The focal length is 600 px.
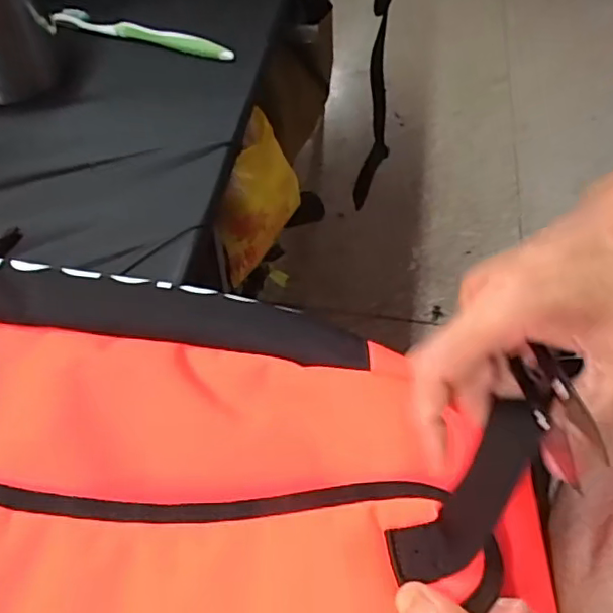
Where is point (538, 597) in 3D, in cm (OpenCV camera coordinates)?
(11.4, 14.3, 29.6)

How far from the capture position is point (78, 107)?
0.497 meters

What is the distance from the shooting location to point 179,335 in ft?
1.125

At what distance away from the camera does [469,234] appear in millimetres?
1440

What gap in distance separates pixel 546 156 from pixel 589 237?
5.167 feet

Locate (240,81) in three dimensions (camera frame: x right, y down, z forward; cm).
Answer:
(-5.8, -19.8, 52.3)

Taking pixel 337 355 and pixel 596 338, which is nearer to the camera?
pixel 596 338

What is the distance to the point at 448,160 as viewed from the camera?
5.328 feet

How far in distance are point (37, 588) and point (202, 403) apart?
111 millimetres

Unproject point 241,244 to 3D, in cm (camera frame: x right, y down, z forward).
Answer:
(-8.8, -8.4, 80.7)

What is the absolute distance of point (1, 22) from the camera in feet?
1.508

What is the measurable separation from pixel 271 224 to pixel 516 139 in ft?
3.783

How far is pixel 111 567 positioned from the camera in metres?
0.262

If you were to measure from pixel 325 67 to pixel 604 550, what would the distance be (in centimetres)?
95.7

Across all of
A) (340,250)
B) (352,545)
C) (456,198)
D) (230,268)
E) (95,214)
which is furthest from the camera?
(456,198)

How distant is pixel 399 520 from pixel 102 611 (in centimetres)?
13.7

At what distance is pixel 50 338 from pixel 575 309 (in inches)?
10.53

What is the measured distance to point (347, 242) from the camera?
1.406 m

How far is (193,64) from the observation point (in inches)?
21.34

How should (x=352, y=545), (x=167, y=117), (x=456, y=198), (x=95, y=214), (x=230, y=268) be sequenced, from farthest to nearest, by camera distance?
(x=456, y=198) → (x=230, y=268) → (x=167, y=117) → (x=95, y=214) → (x=352, y=545)

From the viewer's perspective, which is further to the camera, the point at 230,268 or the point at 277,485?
the point at 230,268

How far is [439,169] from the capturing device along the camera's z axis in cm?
159.7
